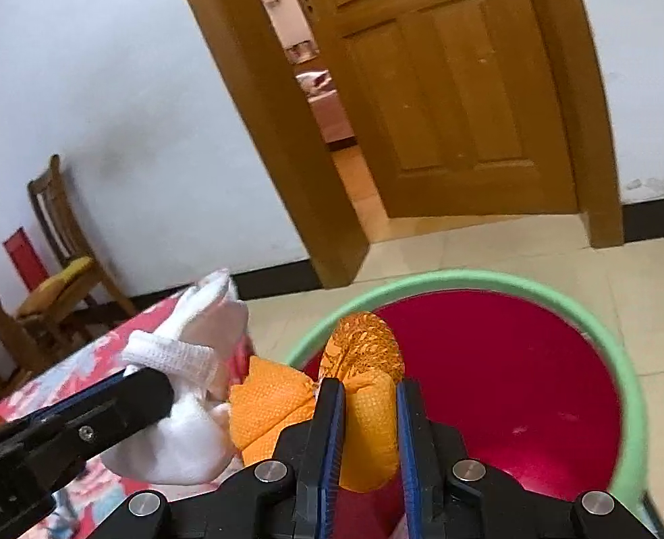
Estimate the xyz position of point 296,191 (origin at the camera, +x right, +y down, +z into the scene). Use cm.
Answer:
(-11.1, -24.0, 126.5)

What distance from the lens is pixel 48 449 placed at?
0.079 m

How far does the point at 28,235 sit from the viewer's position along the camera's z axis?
6.176 feet

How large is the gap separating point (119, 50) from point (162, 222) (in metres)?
0.696

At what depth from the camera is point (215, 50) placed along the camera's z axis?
1.056 metres

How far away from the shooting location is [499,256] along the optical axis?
1196mm

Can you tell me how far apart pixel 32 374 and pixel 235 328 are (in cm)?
76.0

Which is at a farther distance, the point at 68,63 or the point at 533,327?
the point at 68,63

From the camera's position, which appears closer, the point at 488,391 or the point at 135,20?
the point at 488,391

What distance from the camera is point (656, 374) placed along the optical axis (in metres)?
0.626

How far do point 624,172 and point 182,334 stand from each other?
113.5 centimetres

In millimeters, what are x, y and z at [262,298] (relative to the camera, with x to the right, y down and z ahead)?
(-272, 111, 1603)

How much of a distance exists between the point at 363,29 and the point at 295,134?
0.448 meters

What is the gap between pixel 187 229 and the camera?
1.532 metres

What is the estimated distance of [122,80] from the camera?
1223 millimetres

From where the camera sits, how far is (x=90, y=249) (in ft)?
5.280

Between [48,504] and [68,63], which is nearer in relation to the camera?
[48,504]
